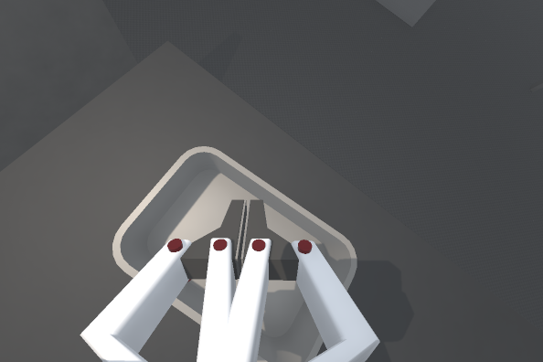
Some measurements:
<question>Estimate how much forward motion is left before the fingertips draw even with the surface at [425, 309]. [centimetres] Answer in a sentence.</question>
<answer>The forward distance from the fingertips along the gripper's pointing direction to the surface at [425, 309] is 8.7 centimetres.</answer>
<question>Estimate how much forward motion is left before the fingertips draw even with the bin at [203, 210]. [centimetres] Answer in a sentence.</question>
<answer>The forward distance from the fingertips along the gripper's pointing direction to the bin at [203, 210] is 15.2 centimetres.</answer>
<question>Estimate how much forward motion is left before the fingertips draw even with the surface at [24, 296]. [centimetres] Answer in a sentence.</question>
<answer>The forward distance from the fingertips along the gripper's pointing direction to the surface at [24, 296] is 5.2 centimetres.</answer>
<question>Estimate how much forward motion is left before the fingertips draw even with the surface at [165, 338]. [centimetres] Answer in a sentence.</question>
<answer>The forward distance from the fingertips along the gripper's pointing direction to the surface at [165, 338] is 3.2 centimetres.</answer>
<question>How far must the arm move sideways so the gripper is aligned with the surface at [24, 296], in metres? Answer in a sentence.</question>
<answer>I need to move sideways to line up with the surface at [24, 296], and the move is 0.280 metres left.</answer>
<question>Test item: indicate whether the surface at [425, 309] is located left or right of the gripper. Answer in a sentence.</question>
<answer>Horizontally, the surface at [425, 309] is offset from the gripper to the right.</answer>
